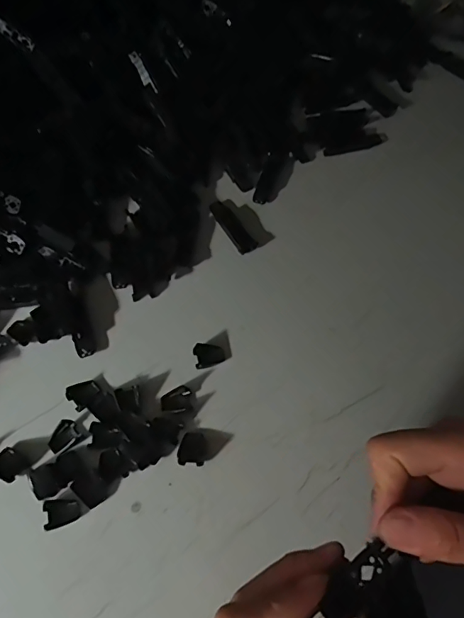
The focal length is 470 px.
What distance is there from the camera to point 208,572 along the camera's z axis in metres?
0.307

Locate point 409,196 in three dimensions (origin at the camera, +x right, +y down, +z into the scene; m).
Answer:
(0.180, -0.115, 0.477)

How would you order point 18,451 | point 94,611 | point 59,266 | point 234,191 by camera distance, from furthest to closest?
1. point 234,191
2. point 59,266
3. point 18,451
4. point 94,611

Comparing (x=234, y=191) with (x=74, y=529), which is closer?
(x=74, y=529)

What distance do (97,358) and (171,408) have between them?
7.6cm

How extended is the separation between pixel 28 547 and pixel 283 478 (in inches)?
6.98

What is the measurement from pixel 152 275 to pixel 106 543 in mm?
213

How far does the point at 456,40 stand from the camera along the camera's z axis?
1.878 ft

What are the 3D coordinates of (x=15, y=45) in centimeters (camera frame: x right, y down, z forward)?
(-19.4, -23.8, 42.1)

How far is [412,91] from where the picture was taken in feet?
1.777

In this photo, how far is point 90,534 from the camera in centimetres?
31.7

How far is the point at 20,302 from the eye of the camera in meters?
0.400

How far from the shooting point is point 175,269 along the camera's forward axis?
41.9 centimetres

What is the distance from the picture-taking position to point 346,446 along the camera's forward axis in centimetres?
34.4

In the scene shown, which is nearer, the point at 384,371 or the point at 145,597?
the point at 145,597

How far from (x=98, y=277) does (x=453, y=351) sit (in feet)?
1.013

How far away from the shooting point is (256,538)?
1.037 feet

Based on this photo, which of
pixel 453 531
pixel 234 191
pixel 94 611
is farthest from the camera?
pixel 234 191

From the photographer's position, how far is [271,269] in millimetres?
417

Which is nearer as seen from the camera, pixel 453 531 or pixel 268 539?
pixel 453 531

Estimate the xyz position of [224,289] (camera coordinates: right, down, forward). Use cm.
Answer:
(-0.7, -1.7, 41.0)

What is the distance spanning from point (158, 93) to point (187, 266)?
0.612 feet

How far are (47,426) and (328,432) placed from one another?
0.211 metres
